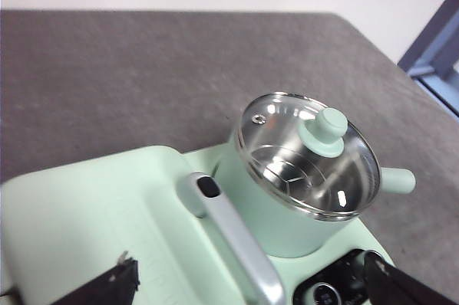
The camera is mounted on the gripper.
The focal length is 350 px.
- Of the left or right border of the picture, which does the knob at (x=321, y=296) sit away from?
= left
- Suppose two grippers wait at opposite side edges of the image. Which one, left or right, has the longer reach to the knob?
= left
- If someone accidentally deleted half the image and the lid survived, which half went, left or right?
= left
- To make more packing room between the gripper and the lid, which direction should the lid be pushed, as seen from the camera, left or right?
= right
